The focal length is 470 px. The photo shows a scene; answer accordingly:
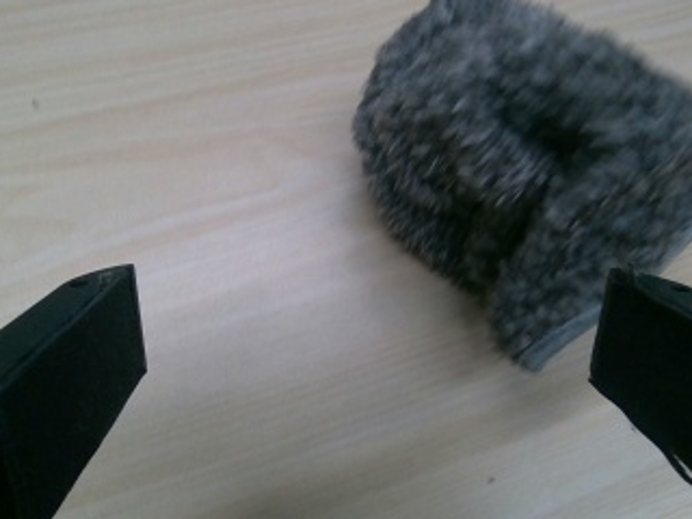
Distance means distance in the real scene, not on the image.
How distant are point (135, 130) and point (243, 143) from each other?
44 millimetres

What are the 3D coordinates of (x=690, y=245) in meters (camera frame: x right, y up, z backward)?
(0.121, 0.005, -0.170)

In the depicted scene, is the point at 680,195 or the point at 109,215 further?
the point at 109,215

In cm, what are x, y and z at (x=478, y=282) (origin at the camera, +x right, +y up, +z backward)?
(4.0, -0.7, -14.4)

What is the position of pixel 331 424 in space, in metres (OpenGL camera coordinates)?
(-0.004, -0.047, -0.134)

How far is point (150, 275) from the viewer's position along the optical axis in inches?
6.01

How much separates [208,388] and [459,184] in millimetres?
94

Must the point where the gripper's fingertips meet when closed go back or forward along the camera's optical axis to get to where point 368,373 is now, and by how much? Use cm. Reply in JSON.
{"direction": "forward", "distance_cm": 2.8}

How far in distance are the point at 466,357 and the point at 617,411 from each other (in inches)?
1.80

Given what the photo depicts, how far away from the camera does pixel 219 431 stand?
0.432ft

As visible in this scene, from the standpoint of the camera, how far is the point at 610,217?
120mm

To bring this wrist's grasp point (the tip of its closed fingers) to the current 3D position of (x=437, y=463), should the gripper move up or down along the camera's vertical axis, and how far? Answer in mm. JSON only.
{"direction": "down", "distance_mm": 49}

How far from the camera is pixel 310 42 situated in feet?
0.703

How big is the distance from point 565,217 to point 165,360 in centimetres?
11.9

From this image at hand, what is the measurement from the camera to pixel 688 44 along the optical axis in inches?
8.97

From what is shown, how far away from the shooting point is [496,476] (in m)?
0.130

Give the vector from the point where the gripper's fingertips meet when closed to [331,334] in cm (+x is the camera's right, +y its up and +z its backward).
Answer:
(-0.9, -1.6, -3.3)

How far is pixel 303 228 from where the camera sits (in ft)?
0.542

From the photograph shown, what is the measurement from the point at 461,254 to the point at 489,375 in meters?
0.038

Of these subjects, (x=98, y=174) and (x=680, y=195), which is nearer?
(x=680, y=195)

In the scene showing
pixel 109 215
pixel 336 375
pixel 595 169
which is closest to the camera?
pixel 595 169

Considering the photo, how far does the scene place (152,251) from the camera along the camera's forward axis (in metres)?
0.157

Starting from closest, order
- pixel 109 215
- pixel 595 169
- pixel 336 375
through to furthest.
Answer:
pixel 595 169, pixel 336 375, pixel 109 215

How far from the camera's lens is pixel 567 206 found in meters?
0.119

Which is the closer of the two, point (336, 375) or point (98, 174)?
point (336, 375)

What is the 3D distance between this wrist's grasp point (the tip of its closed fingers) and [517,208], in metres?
0.048

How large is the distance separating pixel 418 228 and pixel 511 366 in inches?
2.03
